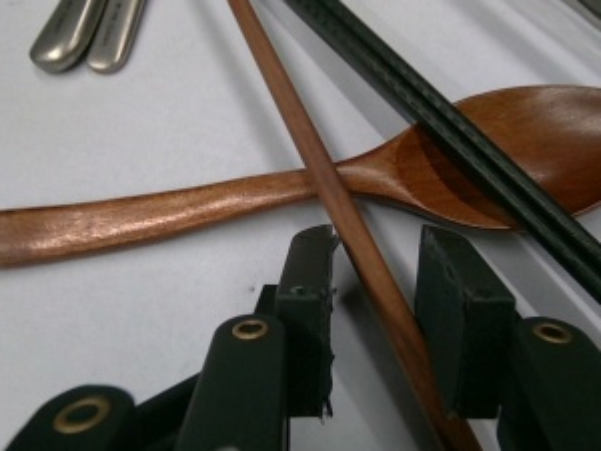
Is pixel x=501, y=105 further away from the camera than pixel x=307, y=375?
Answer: Yes.
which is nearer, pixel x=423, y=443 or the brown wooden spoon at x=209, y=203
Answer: Pixel x=423, y=443.
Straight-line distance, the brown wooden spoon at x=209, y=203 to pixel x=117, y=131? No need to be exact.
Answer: 4 cm.
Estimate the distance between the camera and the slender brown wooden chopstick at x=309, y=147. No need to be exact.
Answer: 10 cm.
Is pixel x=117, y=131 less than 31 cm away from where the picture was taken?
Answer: Yes.
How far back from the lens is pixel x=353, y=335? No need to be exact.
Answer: 10 cm.
